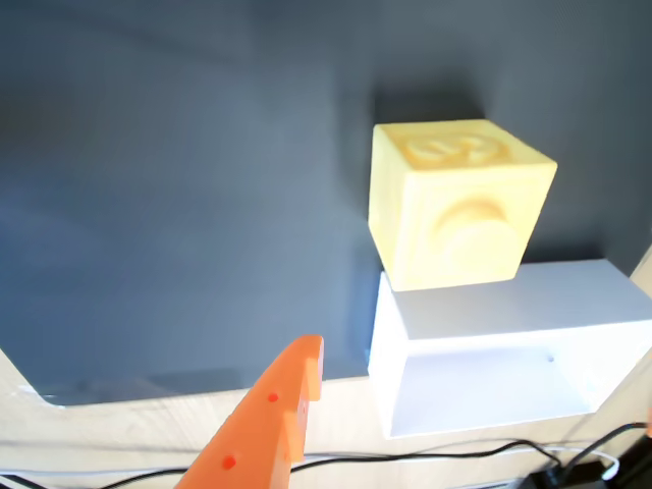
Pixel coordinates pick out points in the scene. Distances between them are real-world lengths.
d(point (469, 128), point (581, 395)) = 8.3 inches
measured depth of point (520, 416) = 9.3 inches
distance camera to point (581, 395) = 9.5 inches
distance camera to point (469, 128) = 6.0 inches
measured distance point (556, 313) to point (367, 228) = 4.1 inches
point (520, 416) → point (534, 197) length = 7.0 inches
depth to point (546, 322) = 6.8 inches
